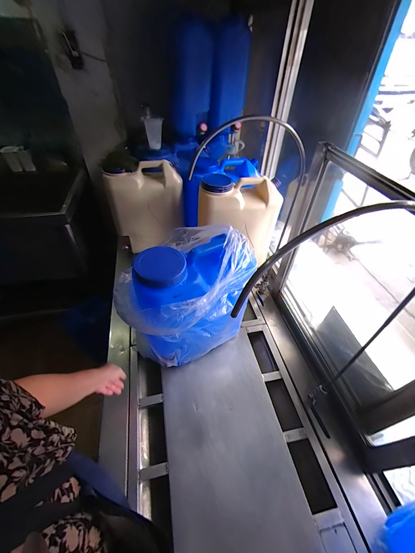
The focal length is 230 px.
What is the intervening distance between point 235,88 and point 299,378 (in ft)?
4.375

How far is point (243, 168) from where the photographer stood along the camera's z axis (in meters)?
1.103

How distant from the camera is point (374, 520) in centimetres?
57.2

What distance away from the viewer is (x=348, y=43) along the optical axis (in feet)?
4.257

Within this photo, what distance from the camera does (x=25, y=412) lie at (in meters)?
0.233

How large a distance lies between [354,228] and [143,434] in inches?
85.34

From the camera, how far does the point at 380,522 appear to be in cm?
56.1

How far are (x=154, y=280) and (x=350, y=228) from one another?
6.812ft

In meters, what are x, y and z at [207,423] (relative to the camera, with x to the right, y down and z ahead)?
(0.001, 0.435, 0.696)

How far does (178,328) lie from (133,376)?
388 mm

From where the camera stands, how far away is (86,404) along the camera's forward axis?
3.854ft

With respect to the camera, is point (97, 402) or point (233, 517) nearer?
point (233, 517)

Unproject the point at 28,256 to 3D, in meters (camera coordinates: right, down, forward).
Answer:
(-0.925, -0.102, 1.210)

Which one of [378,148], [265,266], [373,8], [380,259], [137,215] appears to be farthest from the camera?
[380,259]

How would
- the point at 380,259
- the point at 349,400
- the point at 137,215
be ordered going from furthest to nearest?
the point at 380,259 → the point at 137,215 → the point at 349,400

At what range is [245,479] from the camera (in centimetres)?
60.0

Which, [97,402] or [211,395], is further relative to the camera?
[97,402]

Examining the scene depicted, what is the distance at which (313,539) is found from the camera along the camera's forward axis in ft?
1.765

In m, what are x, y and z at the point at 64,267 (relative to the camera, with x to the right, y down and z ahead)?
(-0.778, -0.051, 1.279)

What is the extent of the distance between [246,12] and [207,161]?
2.111 ft

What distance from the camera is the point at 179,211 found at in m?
1.119

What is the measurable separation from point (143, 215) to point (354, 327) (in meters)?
1.196

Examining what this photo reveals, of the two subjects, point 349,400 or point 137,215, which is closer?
point 349,400
